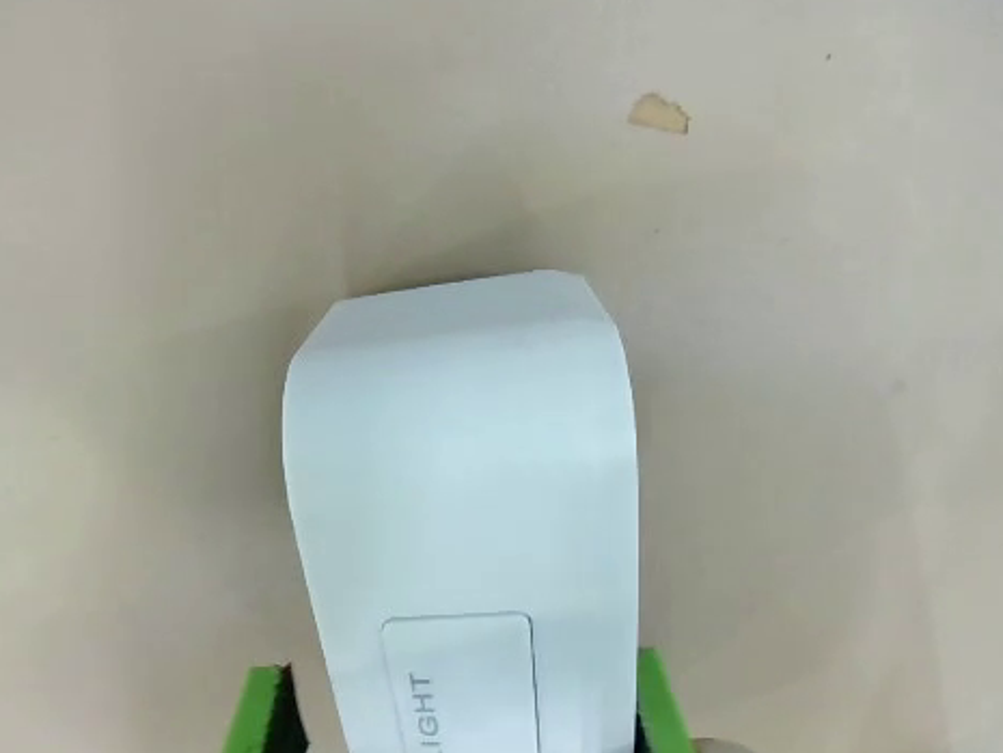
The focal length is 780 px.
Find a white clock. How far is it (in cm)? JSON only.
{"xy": [460, 454], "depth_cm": 9.7}
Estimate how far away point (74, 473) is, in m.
0.179
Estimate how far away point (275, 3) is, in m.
0.135
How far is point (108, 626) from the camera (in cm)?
19.7
